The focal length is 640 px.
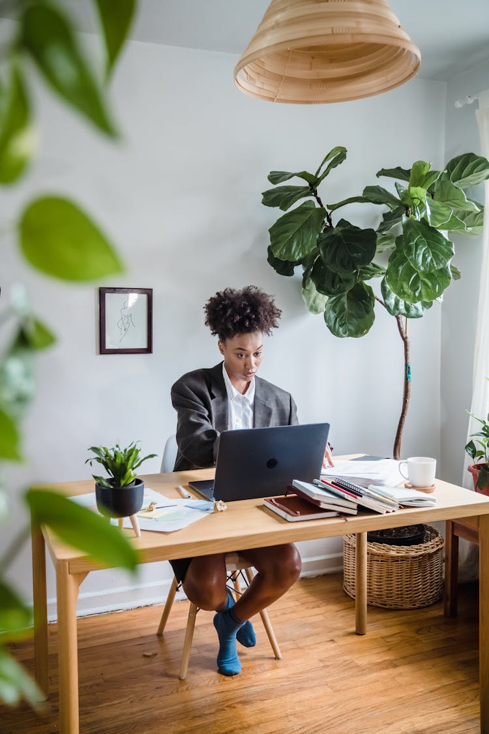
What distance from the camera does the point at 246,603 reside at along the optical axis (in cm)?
231

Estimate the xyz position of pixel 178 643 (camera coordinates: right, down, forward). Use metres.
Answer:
(-0.28, 1.16, 2.67)

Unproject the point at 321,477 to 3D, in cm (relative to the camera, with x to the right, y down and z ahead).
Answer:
(26, 38, 217)

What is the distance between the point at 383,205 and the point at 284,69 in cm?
187

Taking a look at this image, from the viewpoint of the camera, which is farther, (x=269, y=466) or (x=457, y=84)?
(x=457, y=84)

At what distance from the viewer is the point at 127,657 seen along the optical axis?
257 cm

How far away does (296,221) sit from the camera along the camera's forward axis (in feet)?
9.64

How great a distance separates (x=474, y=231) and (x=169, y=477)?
1978 mm

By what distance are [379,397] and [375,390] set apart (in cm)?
5

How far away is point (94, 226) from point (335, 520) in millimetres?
1754

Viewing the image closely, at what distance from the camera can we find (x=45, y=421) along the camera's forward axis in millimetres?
2914

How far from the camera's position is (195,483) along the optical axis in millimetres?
2221

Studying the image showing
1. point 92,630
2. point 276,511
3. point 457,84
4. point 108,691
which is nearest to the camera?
point 276,511

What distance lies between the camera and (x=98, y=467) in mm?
2979

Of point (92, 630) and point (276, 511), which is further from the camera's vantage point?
point (92, 630)

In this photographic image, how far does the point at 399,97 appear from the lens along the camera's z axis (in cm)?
351

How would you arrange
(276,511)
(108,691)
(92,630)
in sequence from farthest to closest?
(92,630) → (108,691) → (276,511)

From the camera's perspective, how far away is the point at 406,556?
297 centimetres

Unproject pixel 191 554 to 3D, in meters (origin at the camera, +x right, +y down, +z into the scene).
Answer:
(-0.14, 0.49, 1.67)

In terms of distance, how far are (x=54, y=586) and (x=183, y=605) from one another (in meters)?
0.62

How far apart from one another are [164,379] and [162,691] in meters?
1.38

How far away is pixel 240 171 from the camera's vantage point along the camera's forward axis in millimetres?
3201
